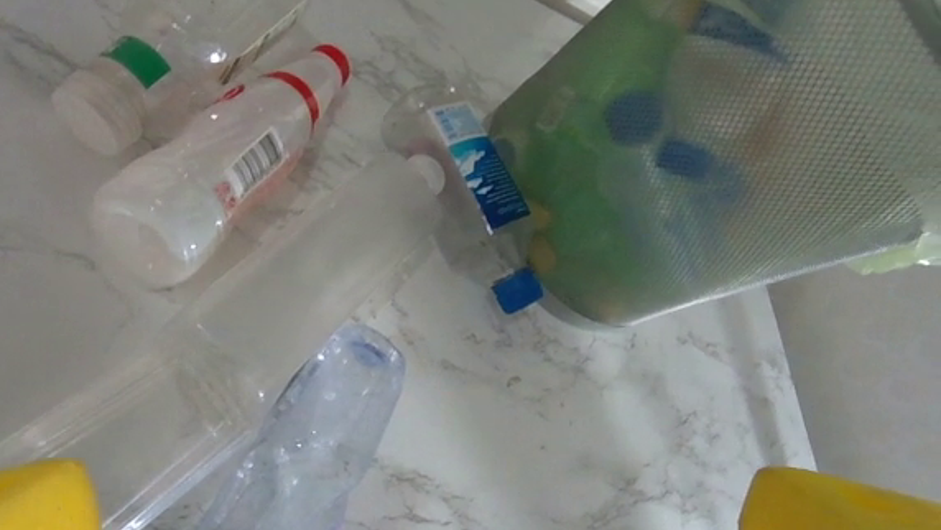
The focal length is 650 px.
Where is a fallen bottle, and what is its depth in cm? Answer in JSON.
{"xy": [468, 170], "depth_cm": 42.2}
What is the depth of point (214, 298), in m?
0.302
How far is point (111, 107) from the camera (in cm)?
30.5
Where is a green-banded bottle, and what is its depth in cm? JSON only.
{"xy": [185, 30], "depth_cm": 33.1}
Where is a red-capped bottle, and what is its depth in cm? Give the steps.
Pixel: (211, 183)
Edge pixels: (193, 122), (258, 203)
Apparent size = √((258 - 193)² + (203 - 122)²) = 104 px
True size ≈ 5.0 cm
Depth = focal length × true size / apparent size = 650 × 5.0 / 104 = 31.2 cm
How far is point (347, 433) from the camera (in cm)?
35.5
